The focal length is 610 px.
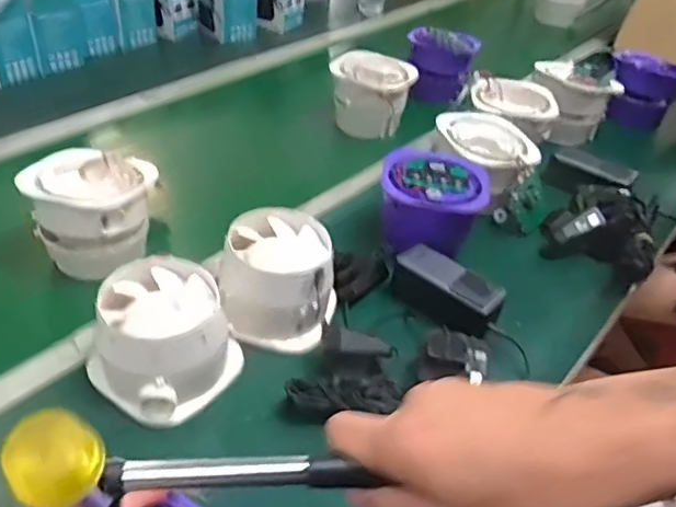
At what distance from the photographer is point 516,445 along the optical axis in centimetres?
23.3

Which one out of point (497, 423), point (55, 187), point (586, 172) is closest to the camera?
point (497, 423)

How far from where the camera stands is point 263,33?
4.594ft

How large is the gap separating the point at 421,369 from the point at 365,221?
249mm

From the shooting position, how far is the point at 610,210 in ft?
2.808

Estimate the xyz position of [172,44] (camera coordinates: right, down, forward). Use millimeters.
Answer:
(-346, -435, 1293)

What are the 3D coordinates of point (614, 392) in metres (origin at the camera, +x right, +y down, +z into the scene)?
(0.113, 0.057, 0.251)

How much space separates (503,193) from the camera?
875 mm

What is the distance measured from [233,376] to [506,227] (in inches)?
18.30

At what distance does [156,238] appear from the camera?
0.846 m

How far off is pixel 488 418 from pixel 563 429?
0.028 meters

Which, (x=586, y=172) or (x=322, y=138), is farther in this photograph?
(x=322, y=138)

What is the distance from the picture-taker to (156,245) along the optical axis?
84.6 cm

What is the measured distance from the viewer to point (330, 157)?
1129 millimetres

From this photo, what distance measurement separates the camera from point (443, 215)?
746 millimetres

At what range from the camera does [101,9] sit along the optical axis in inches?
45.32

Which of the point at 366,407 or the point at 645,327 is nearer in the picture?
the point at 366,407

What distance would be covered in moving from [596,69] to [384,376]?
2.810 feet

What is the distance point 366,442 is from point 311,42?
4.328 feet

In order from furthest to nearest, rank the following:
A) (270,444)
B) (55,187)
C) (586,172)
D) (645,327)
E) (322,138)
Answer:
(645,327)
(322,138)
(586,172)
(55,187)
(270,444)

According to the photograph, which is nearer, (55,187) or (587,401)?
(587,401)

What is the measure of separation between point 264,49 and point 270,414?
3.425ft

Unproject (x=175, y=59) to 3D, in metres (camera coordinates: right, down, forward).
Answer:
(-0.344, -0.408, 1.307)
